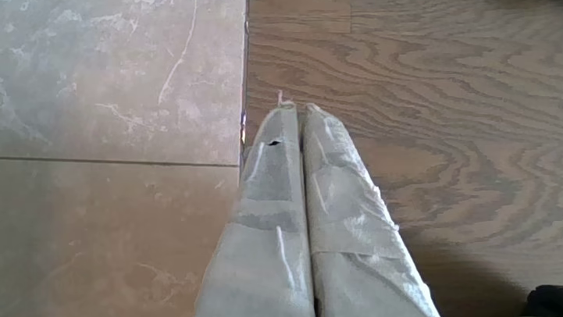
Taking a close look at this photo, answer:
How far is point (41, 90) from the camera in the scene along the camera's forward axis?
60.0 centimetres

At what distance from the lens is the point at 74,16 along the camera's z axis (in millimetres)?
612

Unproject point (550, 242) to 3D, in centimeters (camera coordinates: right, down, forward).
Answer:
(32.2, 10.1, 62.4)

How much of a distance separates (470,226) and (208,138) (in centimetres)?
33.2

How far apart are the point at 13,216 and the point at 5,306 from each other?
0.105 meters

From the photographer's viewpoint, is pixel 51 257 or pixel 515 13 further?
pixel 515 13

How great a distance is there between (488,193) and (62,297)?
0.523 meters

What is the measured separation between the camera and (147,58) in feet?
2.012

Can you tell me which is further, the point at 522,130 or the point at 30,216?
the point at 522,130

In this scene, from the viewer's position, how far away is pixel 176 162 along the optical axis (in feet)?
1.978

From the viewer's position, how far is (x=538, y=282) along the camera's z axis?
619 mm

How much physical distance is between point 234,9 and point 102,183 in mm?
269

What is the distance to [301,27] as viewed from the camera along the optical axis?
0.628 meters

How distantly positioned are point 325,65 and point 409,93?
0.109 metres

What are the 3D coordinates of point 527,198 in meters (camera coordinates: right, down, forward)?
(0.296, 0.048, 0.626)

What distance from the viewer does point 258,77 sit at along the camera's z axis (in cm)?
62.1

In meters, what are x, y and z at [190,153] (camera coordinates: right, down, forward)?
(-0.110, -0.006, 0.605)

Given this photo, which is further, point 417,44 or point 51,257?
point 417,44

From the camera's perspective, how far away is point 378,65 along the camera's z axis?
629mm

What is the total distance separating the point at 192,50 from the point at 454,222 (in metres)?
0.382

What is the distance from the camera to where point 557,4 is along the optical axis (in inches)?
25.30
